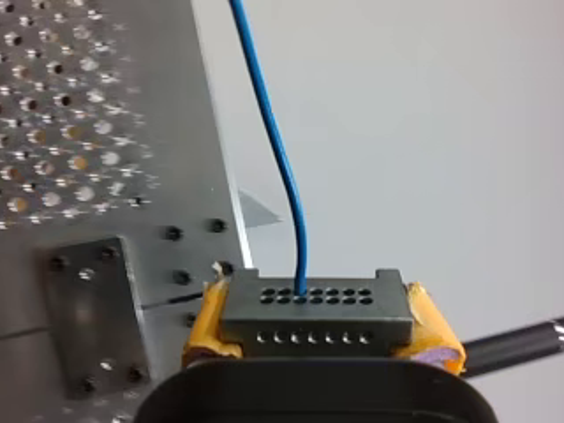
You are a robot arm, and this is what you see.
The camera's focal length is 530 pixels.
1. Please identify which of the spot at pixel (469, 309) and the spot at pixel (60, 238) is nearest the camera. Answer in a sentence.
The spot at pixel (60, 238) is in front.
2. Along the viewing direction, how far away is the spot at pixel (141, 333)? Answer in a sentence.
I'd say 35.3 centimeters.
3. How far into the scene is the spot at pixel (83, 207), counting from the camera? Tell me briefly.
Around 34.9 centimeters.
4. Which is at less depth: the spot at pixel (415, 263) or the spot at pixel (150, 363)? Answer in a sentence.
The spot at pixel (150, 363) is closest.
5. Give me the range from the camera to the spot at pixel (36, 247). Tell me briefly.
Roughly 34.5 centimeters from the viewpoint.
